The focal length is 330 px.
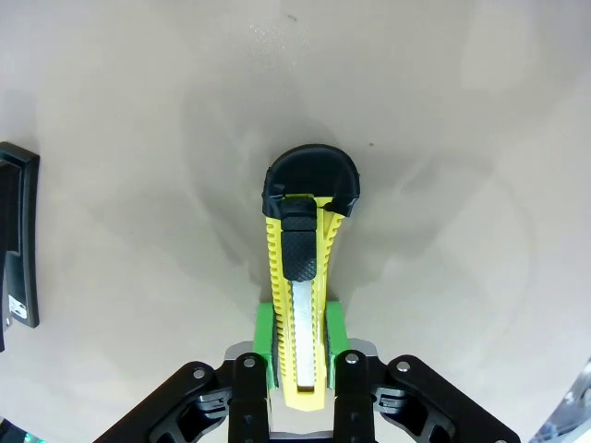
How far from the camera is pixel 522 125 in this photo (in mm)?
124

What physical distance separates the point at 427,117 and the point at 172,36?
110 mm

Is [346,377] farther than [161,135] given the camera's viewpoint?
No

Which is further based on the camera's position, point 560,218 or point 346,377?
point 560,218

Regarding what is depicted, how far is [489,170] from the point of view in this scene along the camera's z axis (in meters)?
0.132

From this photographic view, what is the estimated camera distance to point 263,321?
12.8cm

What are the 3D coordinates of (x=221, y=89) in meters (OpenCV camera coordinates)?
(-0.030, -0.055, 0.124)

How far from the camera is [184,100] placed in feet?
0.411

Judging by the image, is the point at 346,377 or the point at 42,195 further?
the point at 42,195

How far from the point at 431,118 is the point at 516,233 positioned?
7.4 centimetres

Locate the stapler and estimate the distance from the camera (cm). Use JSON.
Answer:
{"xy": [18, 240], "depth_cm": 13.8}

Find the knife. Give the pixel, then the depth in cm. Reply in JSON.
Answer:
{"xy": [297, 277], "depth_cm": 12.5}

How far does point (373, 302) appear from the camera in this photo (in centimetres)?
15.8

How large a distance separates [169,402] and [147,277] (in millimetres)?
85

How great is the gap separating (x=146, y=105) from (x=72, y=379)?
0.206m

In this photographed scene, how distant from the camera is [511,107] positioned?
0.121 m

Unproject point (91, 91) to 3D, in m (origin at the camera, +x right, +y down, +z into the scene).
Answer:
(-0.092, -0.061, 0.123)

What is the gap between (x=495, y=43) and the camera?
0.366 ft

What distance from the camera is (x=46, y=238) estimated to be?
0.492 feet
